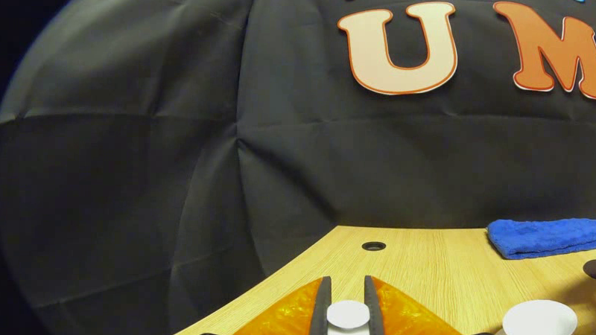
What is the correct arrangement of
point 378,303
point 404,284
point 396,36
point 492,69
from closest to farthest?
point 378,303, point 404,284, point 492,69, point 396,36

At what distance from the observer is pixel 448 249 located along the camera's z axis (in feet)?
1.329

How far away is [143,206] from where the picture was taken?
409 millimetres

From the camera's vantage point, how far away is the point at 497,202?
1.426 feet

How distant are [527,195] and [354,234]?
1.592ft

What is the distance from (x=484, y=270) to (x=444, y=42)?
586 mm

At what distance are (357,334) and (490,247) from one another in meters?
0.490

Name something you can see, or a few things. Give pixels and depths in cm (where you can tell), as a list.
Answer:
- folded blue towel [550,237]
- white teacup lid [348,321]: 8.3 cm
- wooden table [430,268]: 34.1 cm

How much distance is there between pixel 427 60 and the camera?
464 millimetres

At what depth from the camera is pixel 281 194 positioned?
0.702m

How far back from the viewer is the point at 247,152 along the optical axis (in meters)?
0.701

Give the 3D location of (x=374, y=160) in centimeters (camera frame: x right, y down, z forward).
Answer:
(19.5, -2.2, 58.9)

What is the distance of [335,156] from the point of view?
2.063 feet

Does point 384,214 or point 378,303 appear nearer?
point 378,303

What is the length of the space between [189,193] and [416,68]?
0.640m

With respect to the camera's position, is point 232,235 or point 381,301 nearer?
point 381,301

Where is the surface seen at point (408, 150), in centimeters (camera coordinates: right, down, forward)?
(27.1, -5.3, 54.4)

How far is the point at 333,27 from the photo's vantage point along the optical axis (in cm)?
56.9
